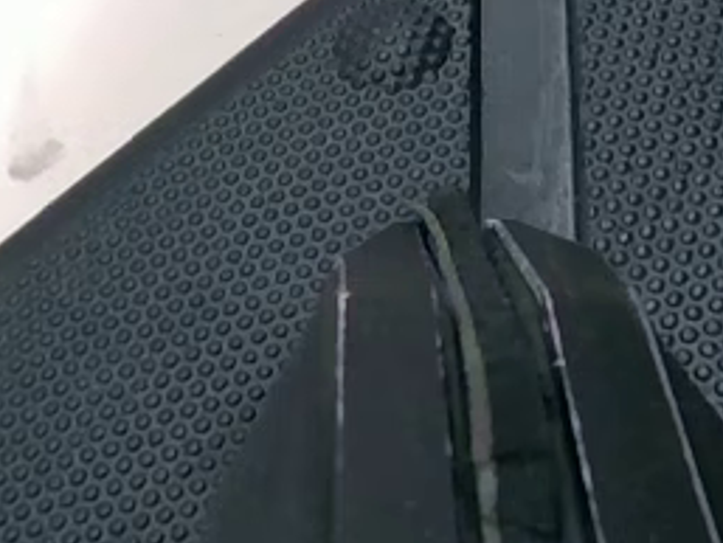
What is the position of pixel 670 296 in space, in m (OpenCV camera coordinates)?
(0.028, 0.002, 0.099)

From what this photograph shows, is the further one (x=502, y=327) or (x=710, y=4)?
(x=710, y=4)

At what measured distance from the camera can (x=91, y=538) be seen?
102mm

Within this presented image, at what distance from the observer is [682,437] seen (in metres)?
0.06

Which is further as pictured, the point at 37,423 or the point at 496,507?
the point at 37,423

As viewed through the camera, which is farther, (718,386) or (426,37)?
(426,37)

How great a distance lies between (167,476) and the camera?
104 millimetres

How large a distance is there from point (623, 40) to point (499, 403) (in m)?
0.06

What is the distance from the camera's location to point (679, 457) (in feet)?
0.21

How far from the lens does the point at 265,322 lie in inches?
4.32

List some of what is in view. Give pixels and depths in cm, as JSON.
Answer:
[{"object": "textured lid", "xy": [68, 510], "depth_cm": 10.5}]

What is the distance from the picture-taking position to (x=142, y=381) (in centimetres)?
11.1

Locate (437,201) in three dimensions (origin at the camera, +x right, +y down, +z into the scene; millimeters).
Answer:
(6, -6, 88)

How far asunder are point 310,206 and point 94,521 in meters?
0.04

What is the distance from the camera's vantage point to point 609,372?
67mm

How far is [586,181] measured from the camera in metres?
0.11

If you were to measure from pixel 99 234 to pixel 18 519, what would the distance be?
32 mm

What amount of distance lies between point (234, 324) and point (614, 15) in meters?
0.05
